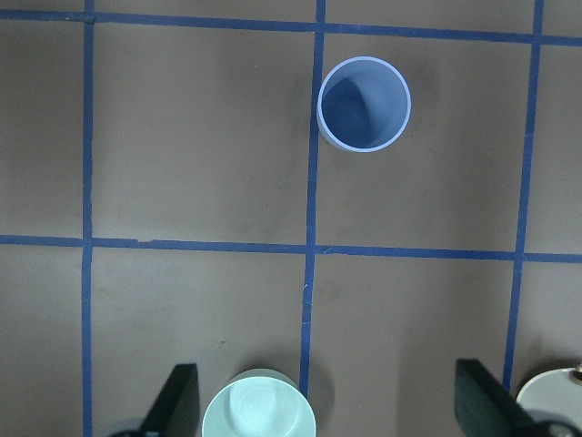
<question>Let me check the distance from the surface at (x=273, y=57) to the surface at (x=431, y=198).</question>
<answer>0.228 m.</answer>
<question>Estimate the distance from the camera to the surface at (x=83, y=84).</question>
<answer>0.445 m.</answer>
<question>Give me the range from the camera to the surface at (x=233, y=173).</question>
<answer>0.457 m.</answer>
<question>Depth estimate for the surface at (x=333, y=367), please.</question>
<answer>0.480 m.</answer>
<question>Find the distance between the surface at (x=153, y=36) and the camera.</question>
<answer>0.442 m.</answer>
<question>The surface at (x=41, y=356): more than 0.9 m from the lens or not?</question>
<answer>No.</answer>
